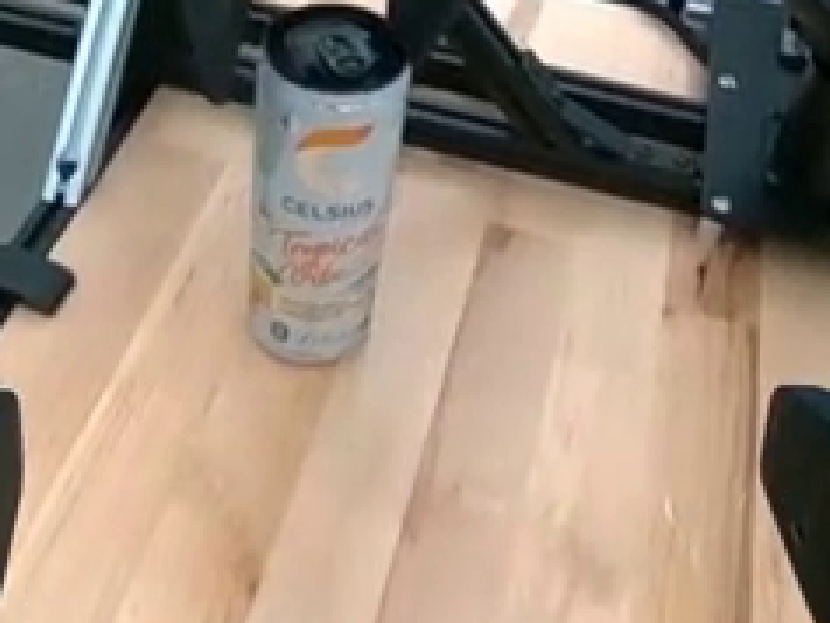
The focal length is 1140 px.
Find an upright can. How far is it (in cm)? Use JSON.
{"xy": [327, 190], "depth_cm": 43.0}
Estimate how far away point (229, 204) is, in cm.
57.9
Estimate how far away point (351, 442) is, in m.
0.48
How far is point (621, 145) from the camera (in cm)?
59.2
